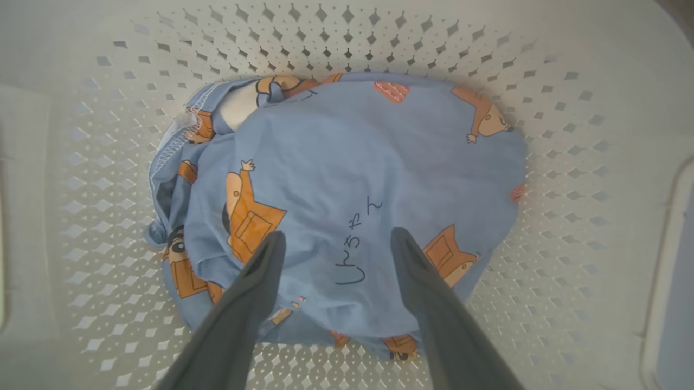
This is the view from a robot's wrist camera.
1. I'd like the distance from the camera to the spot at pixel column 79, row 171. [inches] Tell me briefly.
About 5.0 inches from the camera.
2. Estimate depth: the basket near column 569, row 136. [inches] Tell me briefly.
About 5.2 inches.
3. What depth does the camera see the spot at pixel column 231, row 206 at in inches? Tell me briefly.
Depth: 5.4 inches.
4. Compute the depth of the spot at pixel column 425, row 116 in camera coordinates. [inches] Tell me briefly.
About 5.6 inches.
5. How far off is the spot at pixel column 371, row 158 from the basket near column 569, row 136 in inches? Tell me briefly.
Roughly 3.9 inches.
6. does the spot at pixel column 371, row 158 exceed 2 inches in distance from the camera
Yes.
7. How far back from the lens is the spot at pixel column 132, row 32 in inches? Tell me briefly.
The spot at pixel column 132, row 32 sits about 4.6 inches away.
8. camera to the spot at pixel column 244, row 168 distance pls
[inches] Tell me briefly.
Maybe 5.4 inches.
